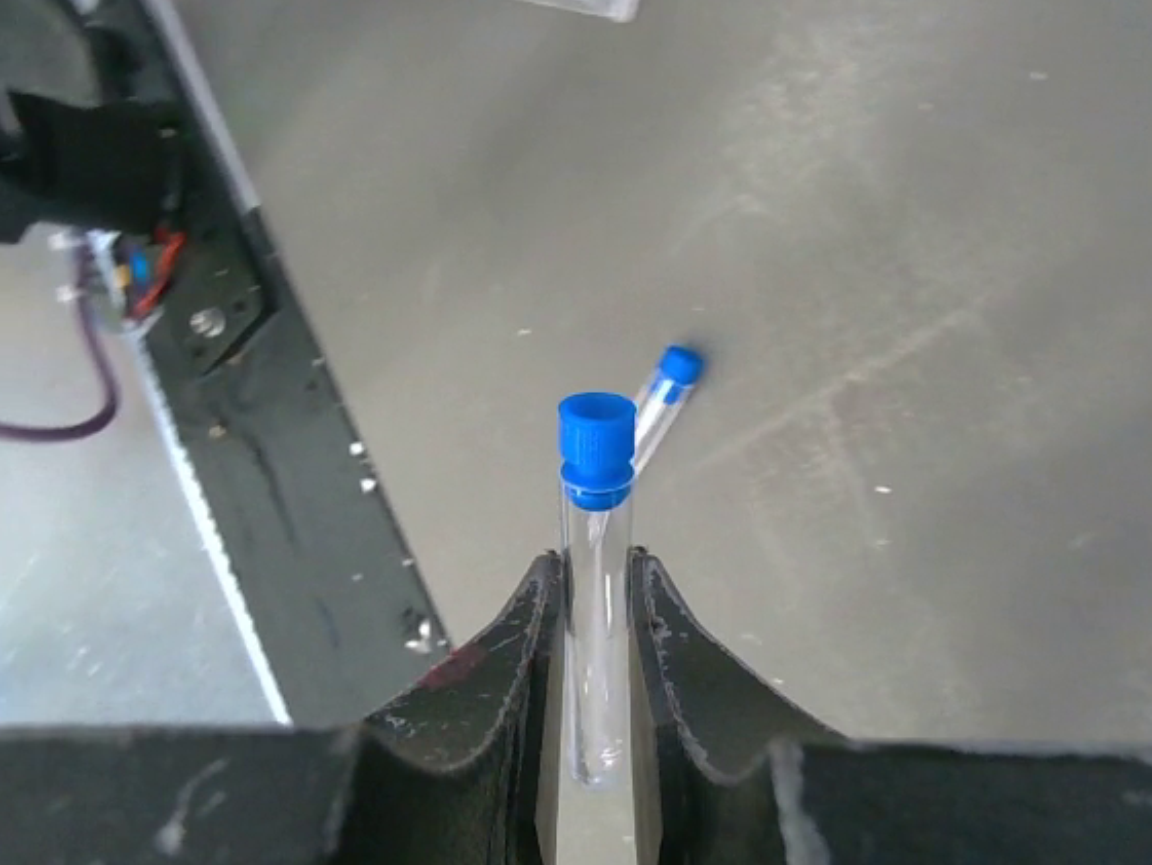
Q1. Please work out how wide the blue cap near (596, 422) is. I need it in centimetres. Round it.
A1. About 1 centimetre.

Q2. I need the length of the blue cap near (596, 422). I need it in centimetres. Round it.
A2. About 2 centimetres.

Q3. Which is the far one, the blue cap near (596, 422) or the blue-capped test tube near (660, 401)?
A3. The blue-capped test tube.

